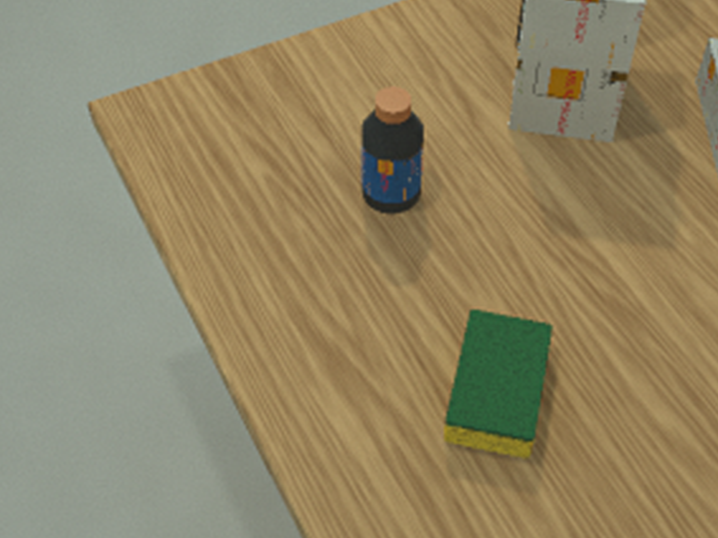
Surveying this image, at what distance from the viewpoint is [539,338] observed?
33.28 inches

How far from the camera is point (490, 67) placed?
1.075m

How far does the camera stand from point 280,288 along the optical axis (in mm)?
918

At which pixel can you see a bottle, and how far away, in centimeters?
(391,153), 89.9 centimeters

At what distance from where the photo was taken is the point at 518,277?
920 mm

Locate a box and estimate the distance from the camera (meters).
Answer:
(577, 41), 0.920 meters

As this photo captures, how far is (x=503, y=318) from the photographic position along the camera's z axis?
2.812ft

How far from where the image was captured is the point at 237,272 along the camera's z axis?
92.8 centimetres

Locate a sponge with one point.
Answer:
(498, 384)

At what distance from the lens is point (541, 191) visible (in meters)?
0.977
